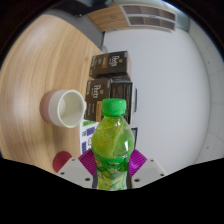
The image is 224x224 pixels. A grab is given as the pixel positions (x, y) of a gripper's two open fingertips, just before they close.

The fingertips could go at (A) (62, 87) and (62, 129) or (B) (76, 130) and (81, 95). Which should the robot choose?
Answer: A

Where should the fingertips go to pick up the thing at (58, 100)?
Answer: [[62, 129], [66, 87]]

